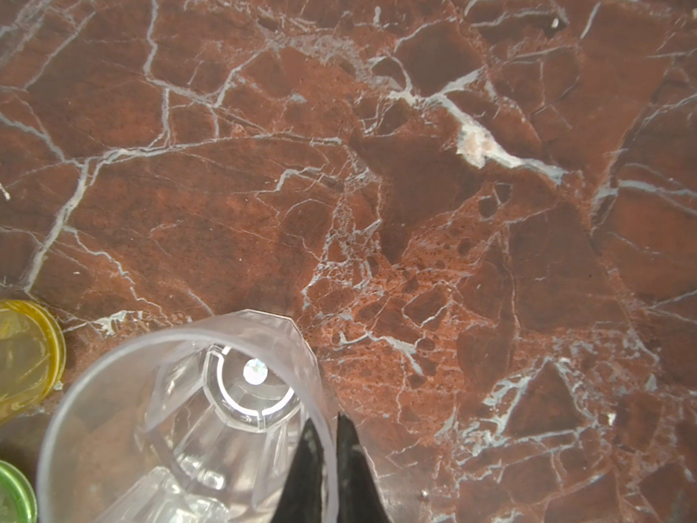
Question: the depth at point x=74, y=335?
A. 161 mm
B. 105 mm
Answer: A

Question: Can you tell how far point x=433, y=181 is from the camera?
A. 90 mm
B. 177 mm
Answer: B

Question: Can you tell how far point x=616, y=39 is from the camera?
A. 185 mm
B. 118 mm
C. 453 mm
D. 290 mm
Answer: A

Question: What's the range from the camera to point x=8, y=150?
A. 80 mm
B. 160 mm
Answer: B

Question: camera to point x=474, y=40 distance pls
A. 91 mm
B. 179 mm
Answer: B

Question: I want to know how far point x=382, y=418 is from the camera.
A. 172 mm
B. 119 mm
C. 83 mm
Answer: A

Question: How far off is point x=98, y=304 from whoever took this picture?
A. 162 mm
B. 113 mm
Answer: A

